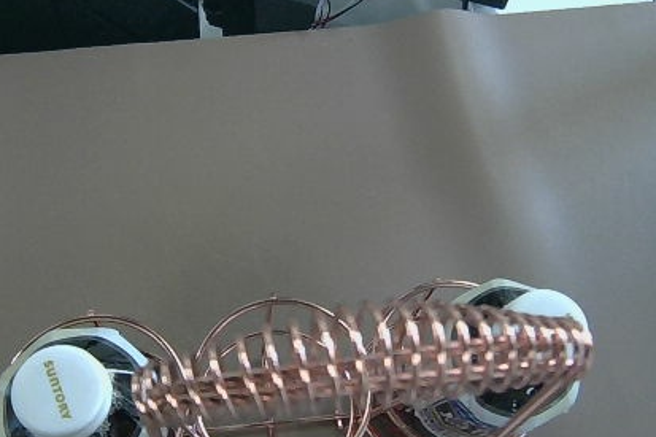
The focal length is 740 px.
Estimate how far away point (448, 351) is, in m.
0.141
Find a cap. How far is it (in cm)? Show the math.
Pixel: (62, 391)
Edges: (27, 360), (95, 428)
Size in the image = sqrt((95 - 27)**2 + (428 - 360)**2) = 96 px
True size ~ 3.1 cm
Distance from the camera = focal length * true size / size in the image = 740 * 3.1 / 96 = 23.9 cm
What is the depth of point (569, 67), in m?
0.586
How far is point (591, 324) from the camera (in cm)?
49.7
